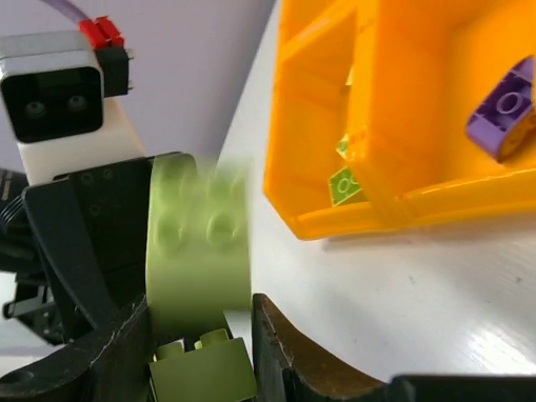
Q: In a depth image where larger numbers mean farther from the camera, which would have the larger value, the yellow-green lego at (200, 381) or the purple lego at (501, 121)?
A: The purple lego
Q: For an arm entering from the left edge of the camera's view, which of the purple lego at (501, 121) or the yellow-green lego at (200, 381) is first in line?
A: The yellow-green lego
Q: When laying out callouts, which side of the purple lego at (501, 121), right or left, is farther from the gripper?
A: Right
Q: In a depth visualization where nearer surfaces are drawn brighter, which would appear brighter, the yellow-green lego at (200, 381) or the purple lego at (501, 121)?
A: The yellow-green lego
